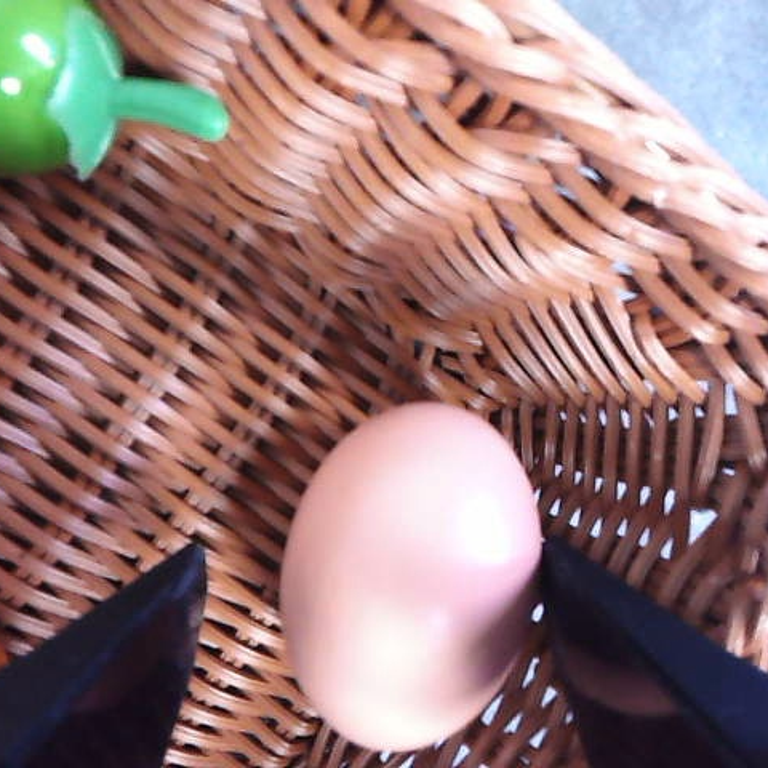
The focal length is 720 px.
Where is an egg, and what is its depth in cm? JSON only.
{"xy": [412, 559], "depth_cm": 10.8}
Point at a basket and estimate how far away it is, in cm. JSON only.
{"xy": [112, 368], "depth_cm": 13.6}
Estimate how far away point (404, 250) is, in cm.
12.8
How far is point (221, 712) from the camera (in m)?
0.15
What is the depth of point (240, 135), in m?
0.12
